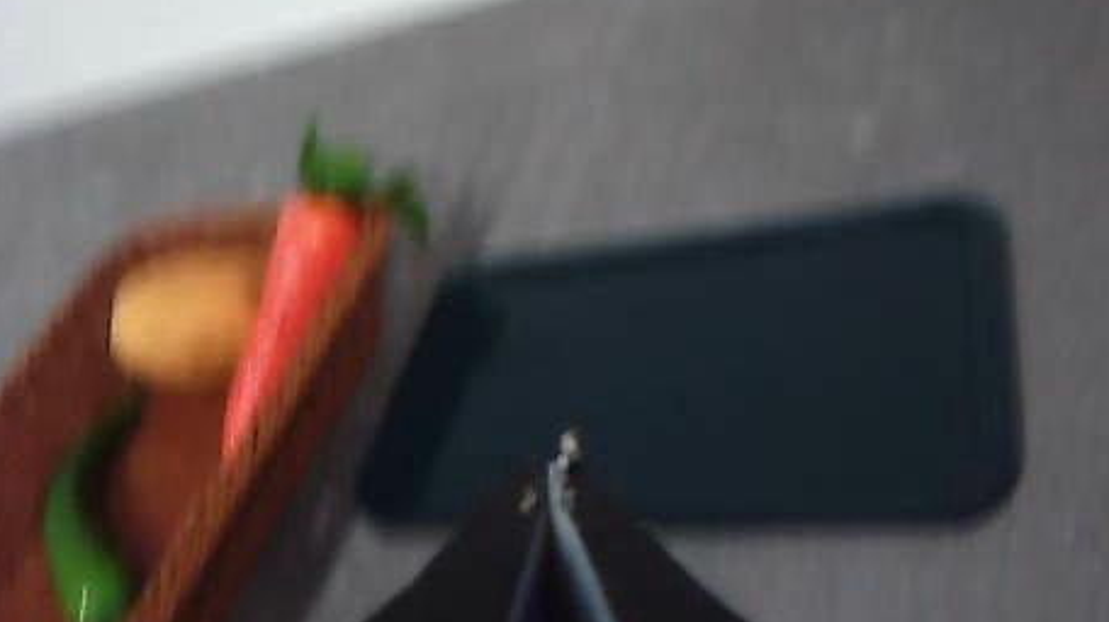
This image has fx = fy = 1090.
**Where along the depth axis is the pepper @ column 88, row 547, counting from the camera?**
roughly 48.3 cm

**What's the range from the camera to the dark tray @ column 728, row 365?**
roughly 44.8 cm

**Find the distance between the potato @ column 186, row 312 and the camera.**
roughly 52.2 cm

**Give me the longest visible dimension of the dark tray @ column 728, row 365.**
roughly 27.1 cm

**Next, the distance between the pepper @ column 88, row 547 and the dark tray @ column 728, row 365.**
roughly 28.9 cm

